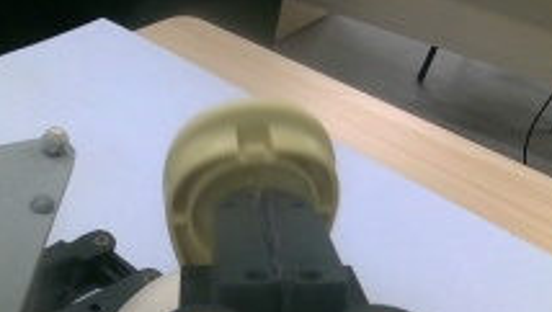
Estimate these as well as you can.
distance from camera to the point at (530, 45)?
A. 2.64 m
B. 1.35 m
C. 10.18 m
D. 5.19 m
B
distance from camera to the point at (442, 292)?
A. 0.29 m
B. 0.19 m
A
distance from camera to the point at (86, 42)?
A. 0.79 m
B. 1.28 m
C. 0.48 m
C
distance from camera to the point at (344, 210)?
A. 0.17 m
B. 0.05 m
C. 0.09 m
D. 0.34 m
D
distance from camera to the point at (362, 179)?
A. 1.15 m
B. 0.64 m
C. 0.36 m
C
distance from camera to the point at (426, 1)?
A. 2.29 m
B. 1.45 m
B
